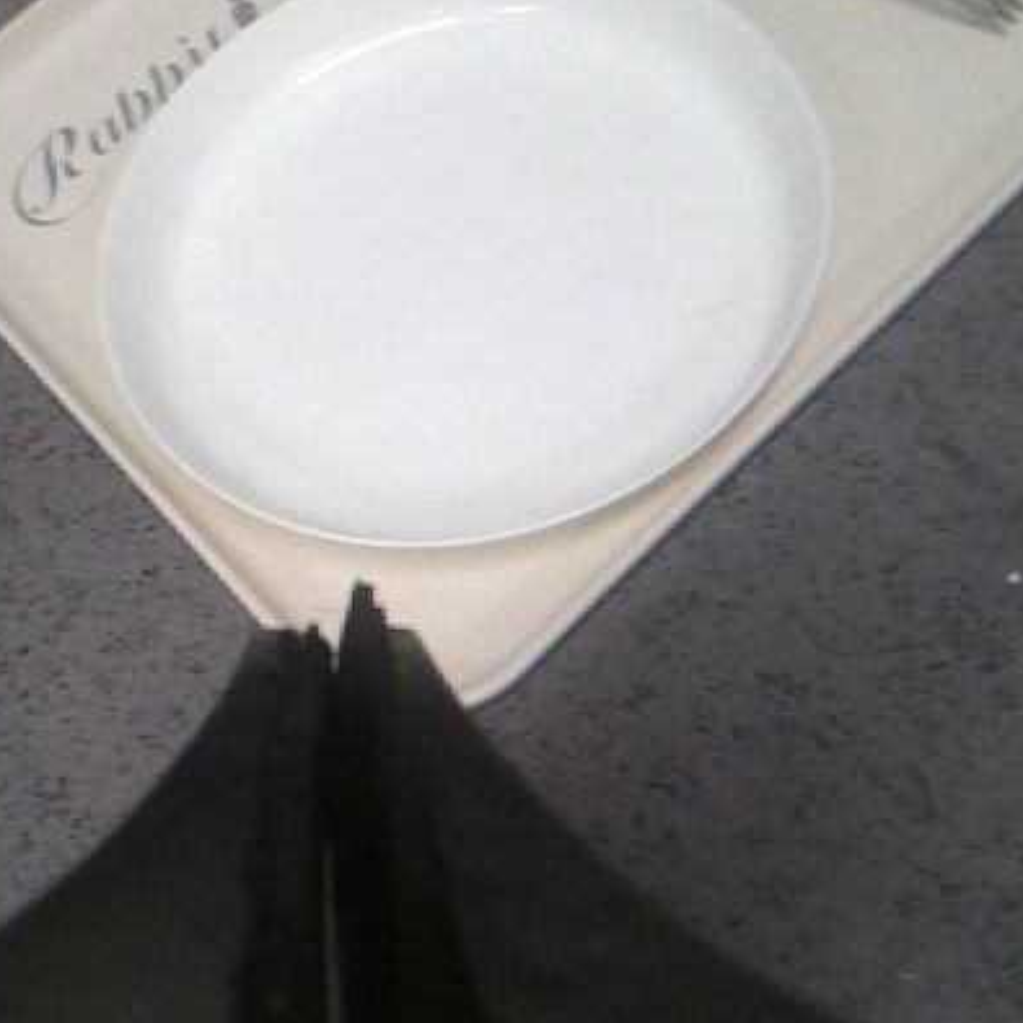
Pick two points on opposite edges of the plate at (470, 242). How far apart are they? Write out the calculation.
Actual span ≈ 18.3 cm
Edges: (104, 334), (828, 153)
Span in pixels = √((828 − 104)² + (334 − 153)²) = 746 px
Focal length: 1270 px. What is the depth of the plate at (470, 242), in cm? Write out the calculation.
Distance from the camera = focal length × actual span ÷ span in pixels = 1270 × 18.3 ÷ 746 = 31.2 cm
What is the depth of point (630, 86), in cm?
34.3
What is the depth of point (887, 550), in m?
0.272
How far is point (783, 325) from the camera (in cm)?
28.9
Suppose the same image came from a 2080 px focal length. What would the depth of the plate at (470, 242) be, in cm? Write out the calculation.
Distance from the camera = focal length × actual span ÷ span in pixels = 2080 × 18.3 ÷ 746 = 51.0 cm
